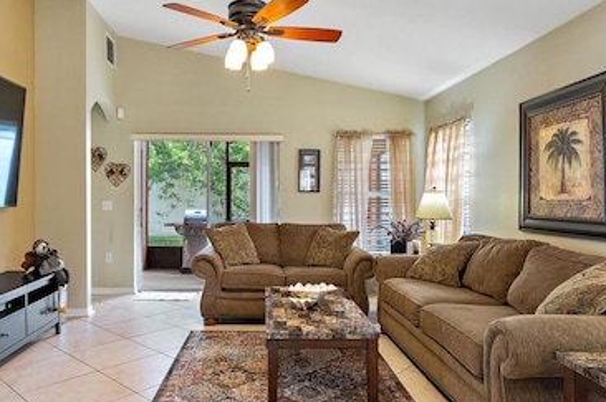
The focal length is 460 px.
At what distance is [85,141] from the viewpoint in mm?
4553

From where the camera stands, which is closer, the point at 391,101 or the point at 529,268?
the point at 529,268

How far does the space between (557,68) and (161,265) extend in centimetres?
609

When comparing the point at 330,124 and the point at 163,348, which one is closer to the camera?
the point at 163,348

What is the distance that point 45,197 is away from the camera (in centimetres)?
453

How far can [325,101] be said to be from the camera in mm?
5988

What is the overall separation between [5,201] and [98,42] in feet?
7.00

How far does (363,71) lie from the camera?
5.41 meters

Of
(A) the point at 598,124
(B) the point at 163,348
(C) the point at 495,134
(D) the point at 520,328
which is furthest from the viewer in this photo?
(C) the point at 495,134

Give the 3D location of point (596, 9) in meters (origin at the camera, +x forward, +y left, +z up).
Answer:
(3.17, -1.90, 1.26)

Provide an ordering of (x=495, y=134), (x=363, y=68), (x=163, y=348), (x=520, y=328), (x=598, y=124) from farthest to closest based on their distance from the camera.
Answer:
(x=363, y=68)
(x=495, y=134)
(x=163, y=348)
(x=598, y=124)
(x=520, y=328)

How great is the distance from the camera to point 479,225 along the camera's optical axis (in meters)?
4.76

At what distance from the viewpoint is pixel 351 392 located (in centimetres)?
299

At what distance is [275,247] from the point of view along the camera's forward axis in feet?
17.2

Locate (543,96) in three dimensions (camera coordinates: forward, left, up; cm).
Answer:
(365, -180, 79)

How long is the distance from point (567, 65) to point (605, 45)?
1.20 ft

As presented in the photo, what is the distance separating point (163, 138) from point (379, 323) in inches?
133

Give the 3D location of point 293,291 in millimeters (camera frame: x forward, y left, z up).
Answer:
(3649, 89, -715)

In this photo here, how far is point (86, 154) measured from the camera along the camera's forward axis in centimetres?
459

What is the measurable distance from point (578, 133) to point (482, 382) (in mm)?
1914

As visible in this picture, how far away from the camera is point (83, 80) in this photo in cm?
453

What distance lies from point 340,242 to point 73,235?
9.11 feet

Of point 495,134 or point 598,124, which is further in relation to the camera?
point 495,134
